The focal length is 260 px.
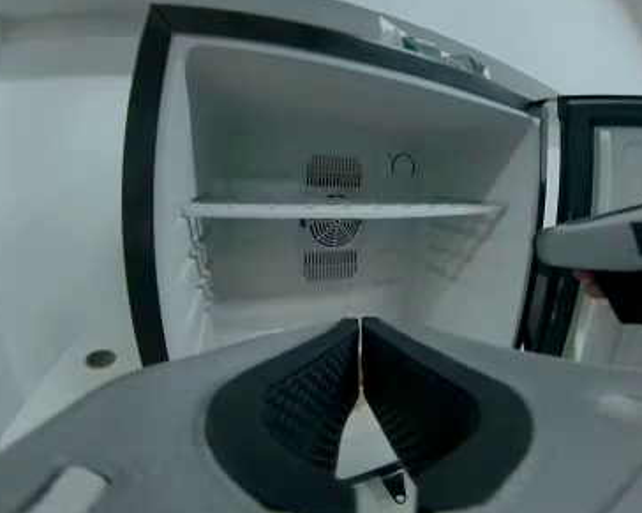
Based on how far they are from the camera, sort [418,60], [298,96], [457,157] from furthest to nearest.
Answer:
[457,157] > [298,96] > [418,60]

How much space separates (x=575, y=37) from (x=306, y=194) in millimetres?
1260

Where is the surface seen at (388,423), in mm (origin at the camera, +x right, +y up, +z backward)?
(25, -69, -102)

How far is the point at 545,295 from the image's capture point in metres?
0.256

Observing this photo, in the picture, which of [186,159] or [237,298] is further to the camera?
[237,298]

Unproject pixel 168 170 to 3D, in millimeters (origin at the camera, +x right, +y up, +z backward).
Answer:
(-100, 51, -159)

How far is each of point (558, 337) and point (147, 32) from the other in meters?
0.482

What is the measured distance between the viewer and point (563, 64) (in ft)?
1.738

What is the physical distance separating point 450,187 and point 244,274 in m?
0.348

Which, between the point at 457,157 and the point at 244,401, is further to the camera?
the point at 457,157

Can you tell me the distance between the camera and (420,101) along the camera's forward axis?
215 mm

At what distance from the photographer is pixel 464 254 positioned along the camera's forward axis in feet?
1.237

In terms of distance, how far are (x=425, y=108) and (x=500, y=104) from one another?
0.081m

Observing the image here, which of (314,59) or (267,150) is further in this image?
(267,150)

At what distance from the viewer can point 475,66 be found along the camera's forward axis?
0.258 meters

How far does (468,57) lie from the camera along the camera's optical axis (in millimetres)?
257

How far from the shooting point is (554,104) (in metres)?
0.200

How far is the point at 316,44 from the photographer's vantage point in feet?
0.493

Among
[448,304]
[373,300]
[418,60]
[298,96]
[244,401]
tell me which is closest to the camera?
[244,401]

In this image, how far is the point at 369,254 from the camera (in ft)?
1.487

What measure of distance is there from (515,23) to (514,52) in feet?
0.358

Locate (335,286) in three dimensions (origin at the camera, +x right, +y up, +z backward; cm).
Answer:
(2.4, -5.0, -45.3)

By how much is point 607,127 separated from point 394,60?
24.9 cm
